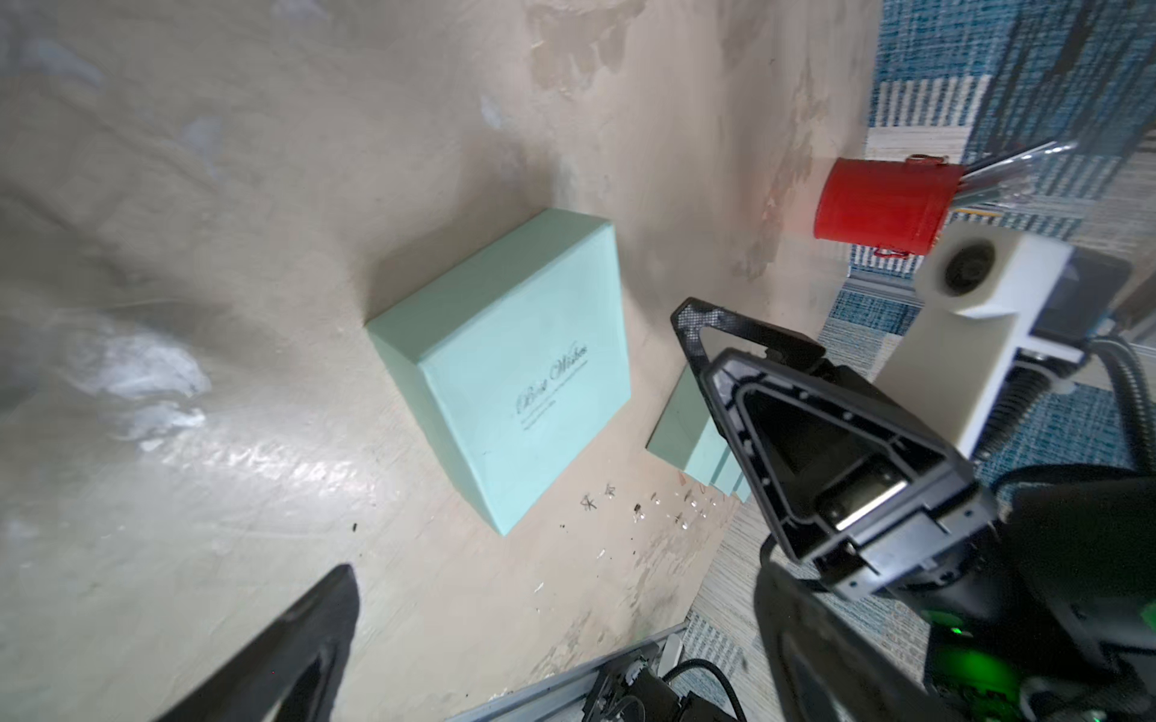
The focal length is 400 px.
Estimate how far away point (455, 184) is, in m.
0.136
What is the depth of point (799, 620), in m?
0.086
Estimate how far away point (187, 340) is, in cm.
9.5
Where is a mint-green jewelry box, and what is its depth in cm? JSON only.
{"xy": [503, 344], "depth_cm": 12.8}
